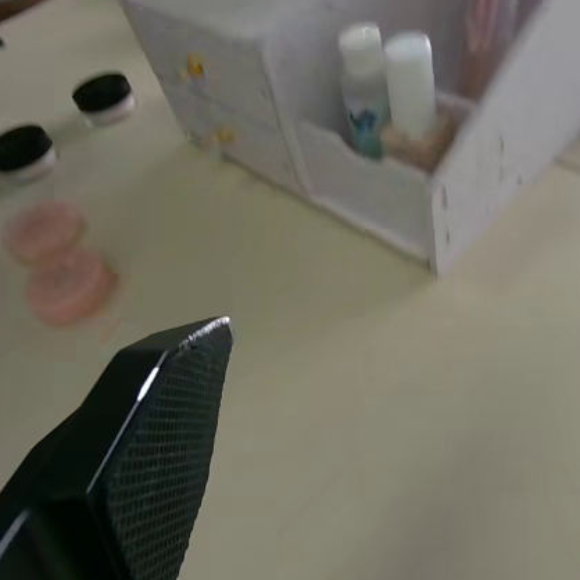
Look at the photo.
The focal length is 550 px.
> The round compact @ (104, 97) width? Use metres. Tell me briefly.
Somewhere near 0.049 metres.
